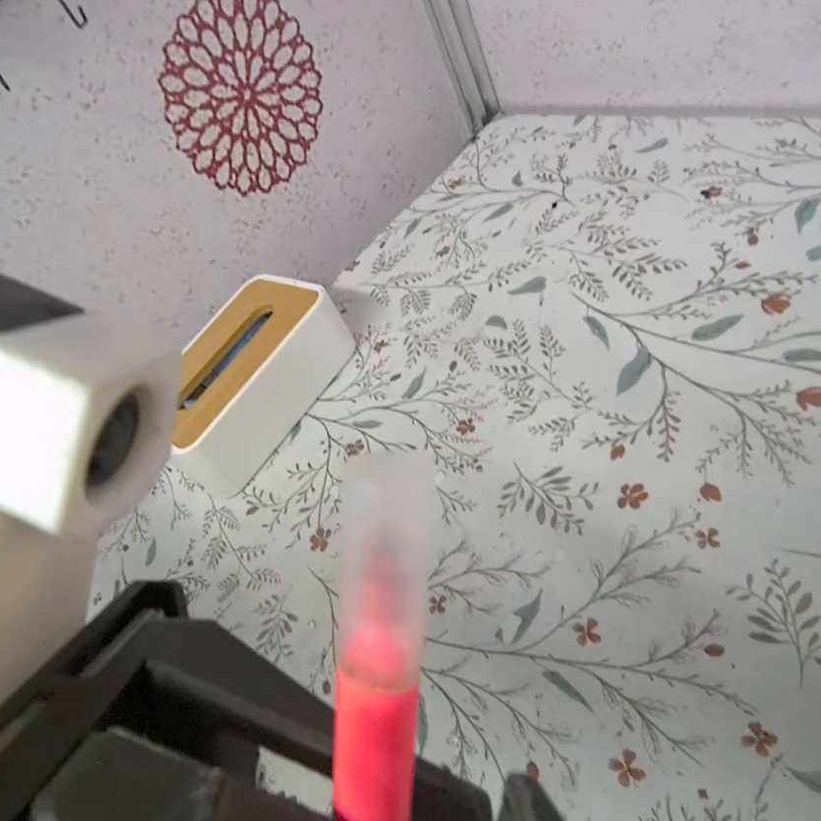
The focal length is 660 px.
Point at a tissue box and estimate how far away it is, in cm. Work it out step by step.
Position in the image: (253, 371)
Endpoints: (175, 467), (322, 286)
Apparent size = √((322 - 175)² + (467 - 286)²) = 233 px
True size ≈ 18.2 cm
Depth = focal length · true size / apparent size = 660 · 18.2 / 233 = 51.6 cm
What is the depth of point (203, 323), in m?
0.69
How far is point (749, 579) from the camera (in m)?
0.32
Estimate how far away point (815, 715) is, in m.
0.27
